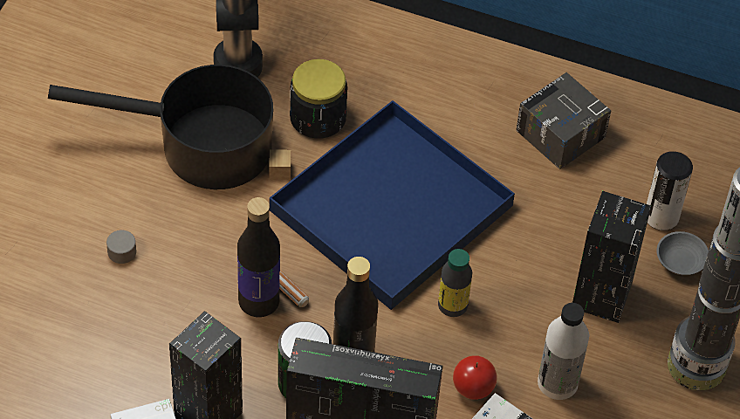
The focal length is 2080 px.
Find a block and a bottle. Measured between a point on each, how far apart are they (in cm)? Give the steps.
Block: at (279, 164), depth ≈ 313.5 cm
Bottle: at (564, 353), depth ≈ 285.1 cm
Offset across the image ≈ 48.3 cm
Depth offset = 313.5 - 285.1 = 28.4 cm
Straight-line distance = √(offset across the image² + depth offset²) = √(48.3² + 28.4²) = 56.0 cm
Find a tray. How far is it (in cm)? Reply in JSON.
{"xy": [392, 202], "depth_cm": 313.8}
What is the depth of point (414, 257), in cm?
308.0
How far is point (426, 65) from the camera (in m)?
3.304
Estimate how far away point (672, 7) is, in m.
4.284
